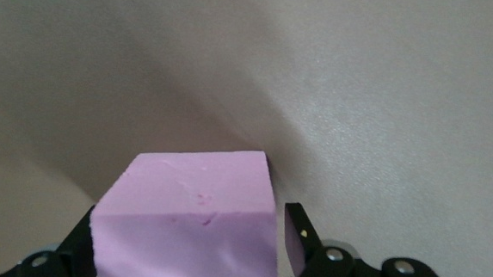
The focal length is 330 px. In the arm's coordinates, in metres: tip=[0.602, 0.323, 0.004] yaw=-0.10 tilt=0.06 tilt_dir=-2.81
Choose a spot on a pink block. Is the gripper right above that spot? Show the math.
Pink block: pixel (184, 225)
Where the gripper would land: (199, 205)
Error right in the picture ~ 0.002 m
Error up in the picture ~ 0.025 m, ignoring height (the point only appears below the landing spot because of the viewpoint)
Picture right, in the arm's axes = (cos(yaw), sin(yaw)) = (cos(-0.10), sin(-0.10)) = (0.995, -0.100)
Picture up, in the arm's axes = (-sin(yaw), cos(yaw)) = (0.100, 0.995)
Move = error right * picture right + error up * picture up = 0.002 * (0.995, -0.100) + 0.025 * (0.100, 0.995) = (0.004, 0.025) m
Goal = tip + move = (0.602, 0.323) + (0.004, 0.025) = (0.606, 0.348) m
Length of the move = sqrt(0.004**2 + 0.025**2) = 0.025 m
Lined up (within 0.02 m)? 0.025 >= 0.02, so no
